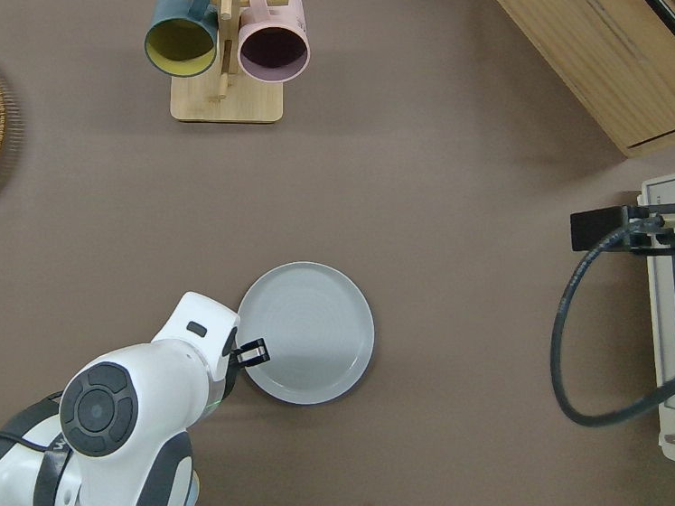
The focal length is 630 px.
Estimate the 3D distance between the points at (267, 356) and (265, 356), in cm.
0.3
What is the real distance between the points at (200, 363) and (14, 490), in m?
0.189
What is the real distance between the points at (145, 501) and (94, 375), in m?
0.112
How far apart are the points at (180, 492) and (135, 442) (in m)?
0.093
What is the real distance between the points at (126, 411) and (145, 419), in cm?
1.8
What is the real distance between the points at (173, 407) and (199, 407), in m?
0.068
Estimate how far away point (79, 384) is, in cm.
50.5
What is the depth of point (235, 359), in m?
0.699
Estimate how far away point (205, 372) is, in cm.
60.1
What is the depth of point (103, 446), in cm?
48.4
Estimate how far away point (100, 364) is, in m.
0.511
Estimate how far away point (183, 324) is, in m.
0.636
